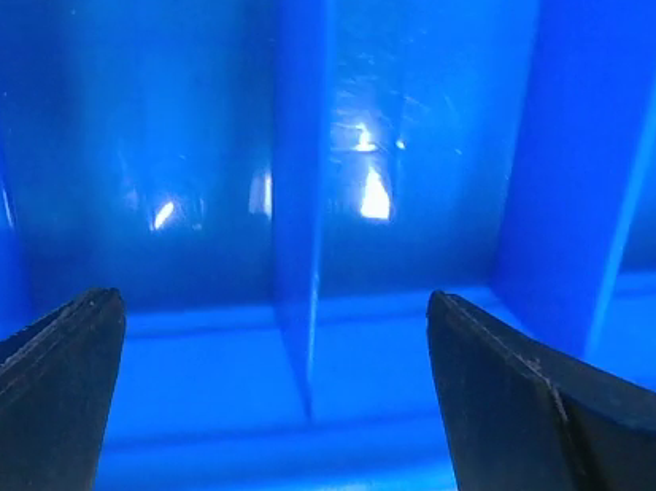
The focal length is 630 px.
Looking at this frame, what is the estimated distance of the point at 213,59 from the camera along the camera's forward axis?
0.603 ft

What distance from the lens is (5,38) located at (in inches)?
6.63

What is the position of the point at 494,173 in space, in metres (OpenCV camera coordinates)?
(0.059, -0.025, 0.224)

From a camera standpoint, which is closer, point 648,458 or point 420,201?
point 648,458

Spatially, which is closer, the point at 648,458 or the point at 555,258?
the point at 648,458

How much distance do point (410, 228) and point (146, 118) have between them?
0.099 metres

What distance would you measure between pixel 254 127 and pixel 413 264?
0.080 m

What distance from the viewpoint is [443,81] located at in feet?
0.668

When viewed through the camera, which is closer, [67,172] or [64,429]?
[64,429]

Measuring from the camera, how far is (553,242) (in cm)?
20.9

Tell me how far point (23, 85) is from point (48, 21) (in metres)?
0.020

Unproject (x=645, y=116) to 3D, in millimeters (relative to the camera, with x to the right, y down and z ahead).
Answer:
(85, -34, 170)

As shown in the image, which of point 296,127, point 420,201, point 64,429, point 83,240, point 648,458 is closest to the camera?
point 648,458

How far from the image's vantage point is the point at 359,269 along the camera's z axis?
229mm

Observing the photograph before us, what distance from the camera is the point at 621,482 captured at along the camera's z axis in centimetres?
6.9

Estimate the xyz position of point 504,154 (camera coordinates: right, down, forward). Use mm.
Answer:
(61, -32, 222)

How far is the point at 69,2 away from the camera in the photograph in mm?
168

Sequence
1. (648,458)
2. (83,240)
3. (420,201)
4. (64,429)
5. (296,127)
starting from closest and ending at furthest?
(648,458) → (64,429) → (296,127) → (83,240) → (420,201)

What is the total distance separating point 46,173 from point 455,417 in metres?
0.139

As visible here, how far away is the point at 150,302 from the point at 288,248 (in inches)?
2.19

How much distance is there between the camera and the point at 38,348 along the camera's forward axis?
0.328 feet

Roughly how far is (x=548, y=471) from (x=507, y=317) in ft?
0.499

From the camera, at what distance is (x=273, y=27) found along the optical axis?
0.605ft
